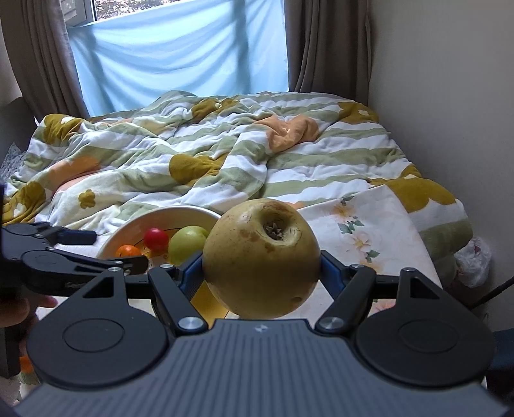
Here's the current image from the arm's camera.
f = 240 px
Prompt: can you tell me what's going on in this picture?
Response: a black gripper has a large round fruit in front of a bed with a rumpled striped floral quilt, with a bowl of other fruit nearby and a window behind.

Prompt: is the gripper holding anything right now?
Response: yes, it's got a big round yellowish-brown fruit between its black jaws.

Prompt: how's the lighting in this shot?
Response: soft daylight, fairly clear

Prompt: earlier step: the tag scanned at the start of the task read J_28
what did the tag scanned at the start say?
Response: the tag said J_28.

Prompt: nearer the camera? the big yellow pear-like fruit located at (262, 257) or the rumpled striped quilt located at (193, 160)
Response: I'd say the big yellow pear-like fruit.

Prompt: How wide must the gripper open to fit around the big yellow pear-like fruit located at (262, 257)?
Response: Just about 5.9 cm.

